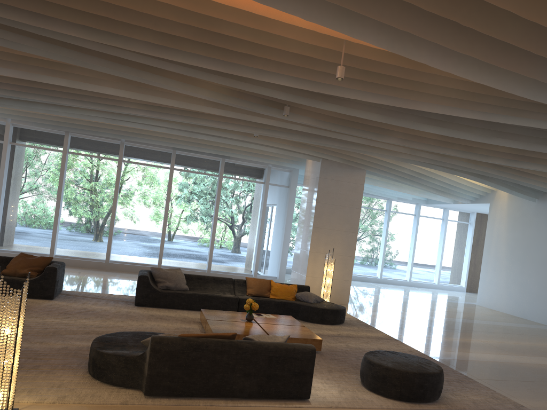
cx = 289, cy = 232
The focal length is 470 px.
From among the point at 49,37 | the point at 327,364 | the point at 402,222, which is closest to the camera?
the point at 49,37

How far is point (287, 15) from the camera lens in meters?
4.99

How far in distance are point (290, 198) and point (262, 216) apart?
1.02m

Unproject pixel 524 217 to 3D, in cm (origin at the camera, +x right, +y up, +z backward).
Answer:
(726, 46, -1464)

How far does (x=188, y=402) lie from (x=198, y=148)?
9.23m

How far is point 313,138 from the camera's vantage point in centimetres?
921

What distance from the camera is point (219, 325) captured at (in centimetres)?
693

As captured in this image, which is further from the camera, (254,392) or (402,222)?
(402,222)

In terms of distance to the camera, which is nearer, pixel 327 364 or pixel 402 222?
pixel 327 364

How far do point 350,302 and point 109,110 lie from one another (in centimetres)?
757

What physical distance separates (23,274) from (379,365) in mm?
6370

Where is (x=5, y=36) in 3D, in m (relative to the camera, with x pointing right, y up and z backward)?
(-3.26, 2.25, -5.43)

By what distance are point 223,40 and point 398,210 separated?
15517 millimetres

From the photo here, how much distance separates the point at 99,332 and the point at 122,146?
7.56 m

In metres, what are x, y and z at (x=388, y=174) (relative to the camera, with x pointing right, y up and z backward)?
(2.66, 1.56, -12.82)

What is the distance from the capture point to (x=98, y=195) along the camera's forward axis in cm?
1288

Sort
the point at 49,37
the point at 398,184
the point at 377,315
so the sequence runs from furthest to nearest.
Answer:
the point at 398,184, the point at 377,315, the point at 49,37

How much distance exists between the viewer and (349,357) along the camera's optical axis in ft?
22.7

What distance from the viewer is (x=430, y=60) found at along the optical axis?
4.55m

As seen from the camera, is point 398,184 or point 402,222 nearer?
point 398,184

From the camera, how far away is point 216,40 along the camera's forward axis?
5230 mm

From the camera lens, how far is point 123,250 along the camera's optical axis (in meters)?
13.1

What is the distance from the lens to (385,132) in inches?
321
